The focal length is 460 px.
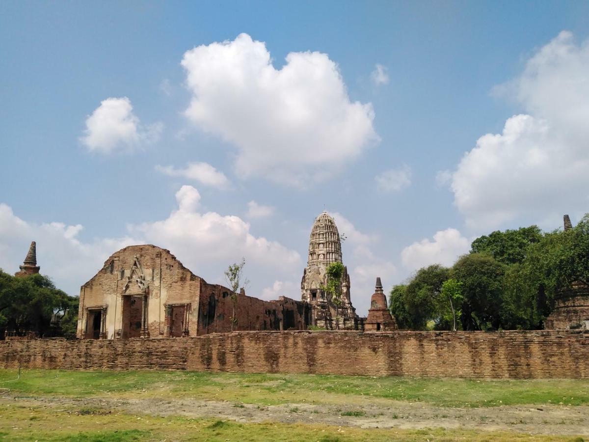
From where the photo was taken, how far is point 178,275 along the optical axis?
85.7 feet

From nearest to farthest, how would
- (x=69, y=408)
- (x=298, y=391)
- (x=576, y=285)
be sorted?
(x=69, y=408) < (x=298, y=391) < (x=576, y=285)

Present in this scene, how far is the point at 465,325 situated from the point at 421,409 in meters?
36.2

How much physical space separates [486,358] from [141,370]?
44.6ft

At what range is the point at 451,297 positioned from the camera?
33531mm

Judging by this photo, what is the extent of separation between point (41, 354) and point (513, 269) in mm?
31082

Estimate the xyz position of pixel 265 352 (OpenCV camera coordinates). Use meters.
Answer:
(-1.12, 5.11, 17.72)

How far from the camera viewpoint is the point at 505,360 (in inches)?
580

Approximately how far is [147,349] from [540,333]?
49.7ft

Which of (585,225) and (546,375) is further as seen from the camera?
(585,225)

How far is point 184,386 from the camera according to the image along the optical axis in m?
15.3

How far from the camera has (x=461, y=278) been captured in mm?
40375

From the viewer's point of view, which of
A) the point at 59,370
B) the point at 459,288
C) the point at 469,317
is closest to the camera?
the point at 59,370

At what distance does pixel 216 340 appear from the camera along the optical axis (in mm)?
18656

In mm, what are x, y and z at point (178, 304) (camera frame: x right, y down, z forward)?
(-6484, 4695, 25562)

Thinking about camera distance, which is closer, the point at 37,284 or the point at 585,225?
the point at 585,225

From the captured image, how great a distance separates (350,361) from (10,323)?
41.2 meters

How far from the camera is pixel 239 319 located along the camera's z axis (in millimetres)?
30109

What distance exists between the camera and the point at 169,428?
8.81 m

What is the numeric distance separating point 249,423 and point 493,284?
35.0 meters

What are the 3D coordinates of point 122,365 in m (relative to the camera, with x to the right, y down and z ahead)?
(-7.47, 6.26, 19.80)

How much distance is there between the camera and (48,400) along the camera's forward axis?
518 inches
